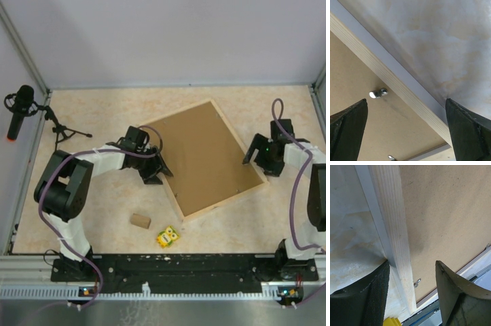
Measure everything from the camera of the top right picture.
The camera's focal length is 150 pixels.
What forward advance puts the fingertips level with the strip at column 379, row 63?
Approximately 1.7 centimeters
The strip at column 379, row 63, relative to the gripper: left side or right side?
Left
